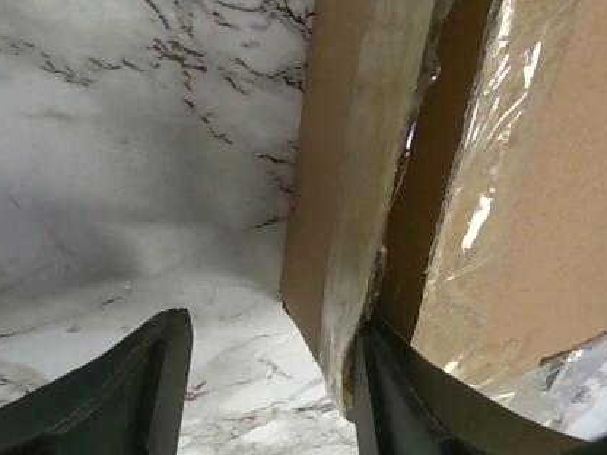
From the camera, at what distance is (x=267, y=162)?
0.167m

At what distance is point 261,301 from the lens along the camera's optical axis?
19.2 cm

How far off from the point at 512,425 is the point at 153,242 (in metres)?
0.112

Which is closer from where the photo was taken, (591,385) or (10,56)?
(10,56)

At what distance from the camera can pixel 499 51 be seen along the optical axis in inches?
4.13

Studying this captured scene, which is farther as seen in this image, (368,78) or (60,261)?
(60,261)

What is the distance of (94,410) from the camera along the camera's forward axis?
80 millimetres

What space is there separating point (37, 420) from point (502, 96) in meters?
0.098

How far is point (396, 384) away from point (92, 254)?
3.70 inches

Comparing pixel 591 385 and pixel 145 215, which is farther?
pixel 591 385

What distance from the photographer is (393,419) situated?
8.9cm

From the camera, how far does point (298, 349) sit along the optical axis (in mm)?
213

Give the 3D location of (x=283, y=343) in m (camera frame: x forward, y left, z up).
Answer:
(0.208, 0.007, -0.042)

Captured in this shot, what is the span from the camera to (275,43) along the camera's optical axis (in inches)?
5.96

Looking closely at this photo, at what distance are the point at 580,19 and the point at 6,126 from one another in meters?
0.123

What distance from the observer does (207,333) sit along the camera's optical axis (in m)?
0.185

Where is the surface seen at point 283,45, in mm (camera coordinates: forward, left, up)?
(153, 5, 48)

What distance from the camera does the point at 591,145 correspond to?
0.459 ft

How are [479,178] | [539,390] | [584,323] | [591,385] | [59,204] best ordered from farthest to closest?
[591,385]
[539,390]
[584,323]
[59,204]
[479,178]

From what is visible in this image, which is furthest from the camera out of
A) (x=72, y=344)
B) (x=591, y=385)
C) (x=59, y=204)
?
(x=591, y=385)

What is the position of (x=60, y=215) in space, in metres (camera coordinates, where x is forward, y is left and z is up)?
(0.142, 0.061, 0.003)

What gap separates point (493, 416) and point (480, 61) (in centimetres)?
6.1

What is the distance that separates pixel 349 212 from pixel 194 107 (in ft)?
0.164
